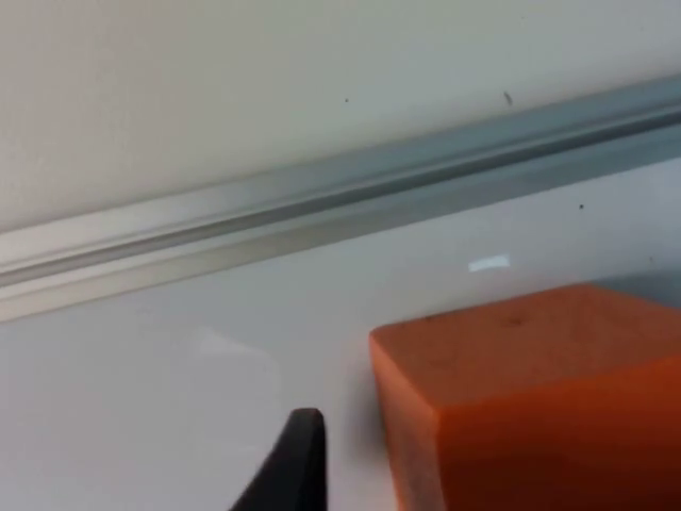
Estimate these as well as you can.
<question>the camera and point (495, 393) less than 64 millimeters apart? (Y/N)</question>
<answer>N.</answer>
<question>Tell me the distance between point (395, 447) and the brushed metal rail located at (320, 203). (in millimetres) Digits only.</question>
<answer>55</answer>
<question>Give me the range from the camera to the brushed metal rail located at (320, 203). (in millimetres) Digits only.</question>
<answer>145</answer>
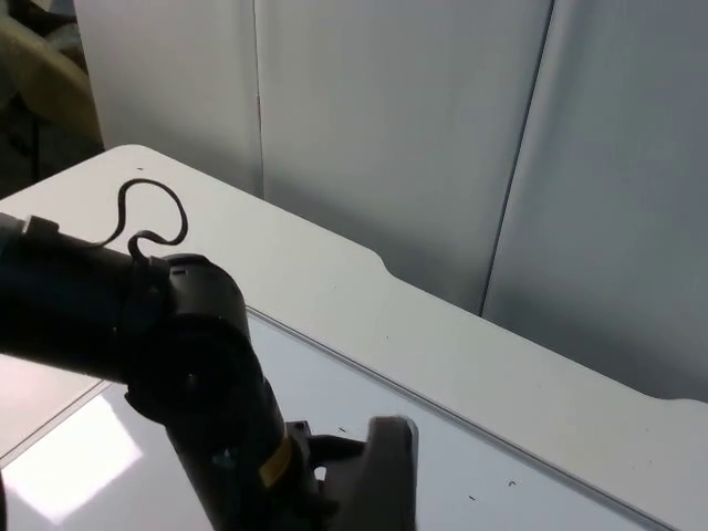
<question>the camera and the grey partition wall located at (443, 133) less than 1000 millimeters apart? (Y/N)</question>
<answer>Y.</answer>
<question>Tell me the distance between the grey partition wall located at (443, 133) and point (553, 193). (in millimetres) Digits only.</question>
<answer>145</answer>
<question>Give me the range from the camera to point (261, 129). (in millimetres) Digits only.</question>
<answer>969</answer>
